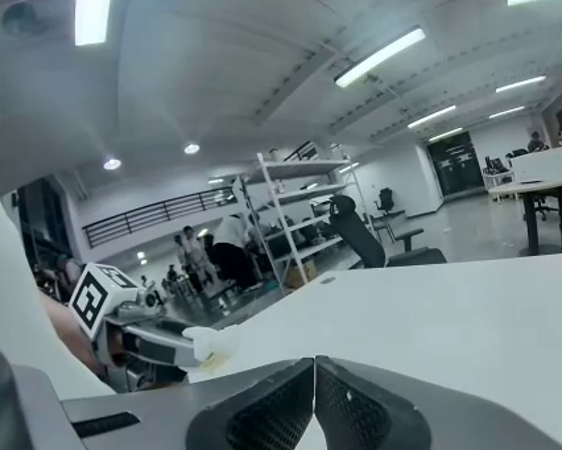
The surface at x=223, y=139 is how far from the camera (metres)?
3.537 m

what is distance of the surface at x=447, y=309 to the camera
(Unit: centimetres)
23.8 cm

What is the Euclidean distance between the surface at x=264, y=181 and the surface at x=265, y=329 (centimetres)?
259.4 cm

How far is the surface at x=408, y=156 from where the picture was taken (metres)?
4.706 m

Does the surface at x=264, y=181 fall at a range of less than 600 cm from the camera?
Yes

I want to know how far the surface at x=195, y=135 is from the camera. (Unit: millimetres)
3138 mm

